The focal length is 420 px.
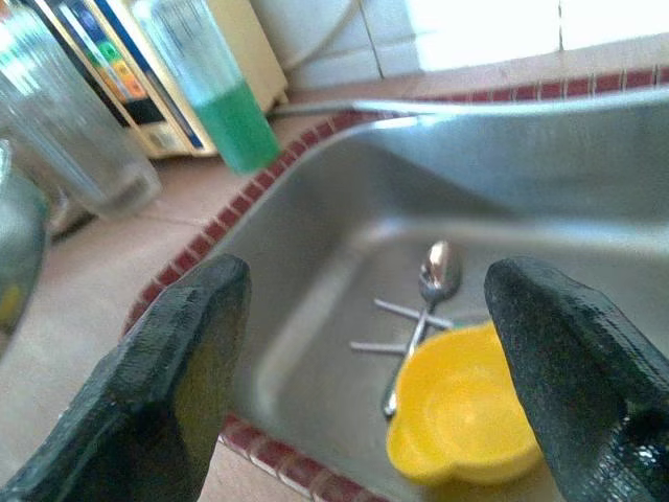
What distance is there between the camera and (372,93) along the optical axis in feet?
1.477

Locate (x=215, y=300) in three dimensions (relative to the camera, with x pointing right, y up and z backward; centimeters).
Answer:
(-2.1, -1.0, -7.6)

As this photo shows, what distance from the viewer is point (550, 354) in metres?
0.075

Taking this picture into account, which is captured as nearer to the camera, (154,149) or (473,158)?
(473,158)

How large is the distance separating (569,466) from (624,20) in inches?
15.03

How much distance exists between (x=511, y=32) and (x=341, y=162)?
7.70 inches

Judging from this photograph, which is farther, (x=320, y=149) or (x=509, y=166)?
(x=320, y=149)

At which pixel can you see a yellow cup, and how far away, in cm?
[465,413], 28.8 cm

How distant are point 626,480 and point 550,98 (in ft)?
1.049

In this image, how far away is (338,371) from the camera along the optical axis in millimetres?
396

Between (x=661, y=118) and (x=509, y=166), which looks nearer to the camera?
(x=661, y=118)

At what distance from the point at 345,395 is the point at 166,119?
1.093 ft

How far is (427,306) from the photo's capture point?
1.330 ft

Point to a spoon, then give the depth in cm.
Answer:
(436,267), 42.7 cm

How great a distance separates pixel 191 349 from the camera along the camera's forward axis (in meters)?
0.064

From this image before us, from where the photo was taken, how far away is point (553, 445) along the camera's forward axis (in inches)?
2.95

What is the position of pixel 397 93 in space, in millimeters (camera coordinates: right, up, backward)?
(65, 154, -427)

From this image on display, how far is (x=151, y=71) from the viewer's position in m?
0.401

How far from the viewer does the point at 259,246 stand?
0.404 metres
